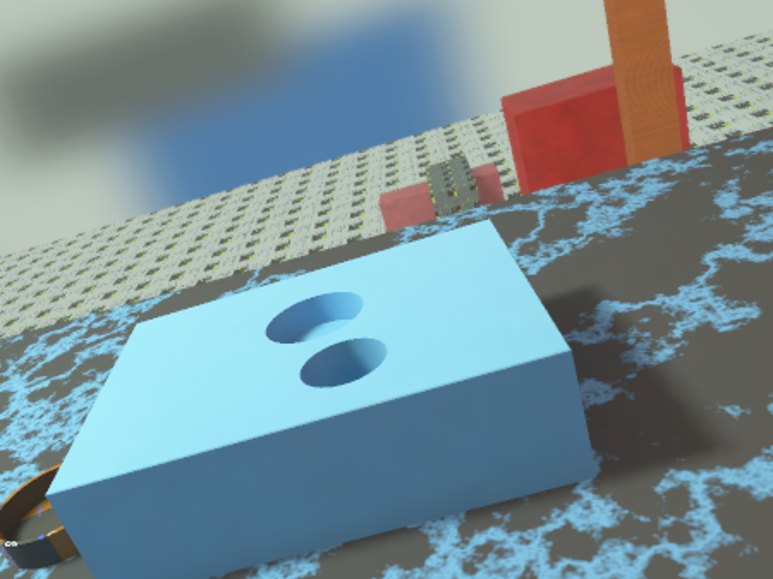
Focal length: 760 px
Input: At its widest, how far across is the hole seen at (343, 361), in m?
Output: about 0.036 m
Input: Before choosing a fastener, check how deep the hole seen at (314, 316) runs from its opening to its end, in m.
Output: about 0.015 m
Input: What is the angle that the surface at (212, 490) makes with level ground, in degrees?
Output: about 90°
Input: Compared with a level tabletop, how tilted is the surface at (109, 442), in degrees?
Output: about 0°
